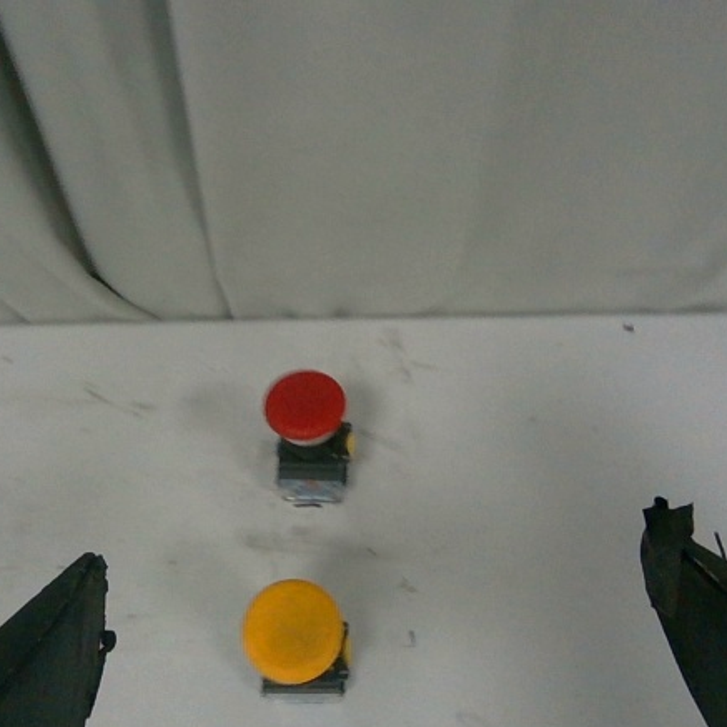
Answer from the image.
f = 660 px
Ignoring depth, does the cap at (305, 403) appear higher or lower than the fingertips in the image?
In the image, the cap at (305, 403) appears higher than the fingertips.
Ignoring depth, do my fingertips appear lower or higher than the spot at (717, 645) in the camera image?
In the camera image, the fingertips appear higher than the spot at (717, 645).
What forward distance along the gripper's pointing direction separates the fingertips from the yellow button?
Approximately 9.8 cm.
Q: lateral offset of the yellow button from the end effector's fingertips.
Best guess: 1.0 cm left.
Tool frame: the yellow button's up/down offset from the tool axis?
12.5 cm down in the tool frame.
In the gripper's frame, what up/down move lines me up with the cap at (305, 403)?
Move the gripper 8.2 cm down.
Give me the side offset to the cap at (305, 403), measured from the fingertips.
Best guess: 0.5 cm left.
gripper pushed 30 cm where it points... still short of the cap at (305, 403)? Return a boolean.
false
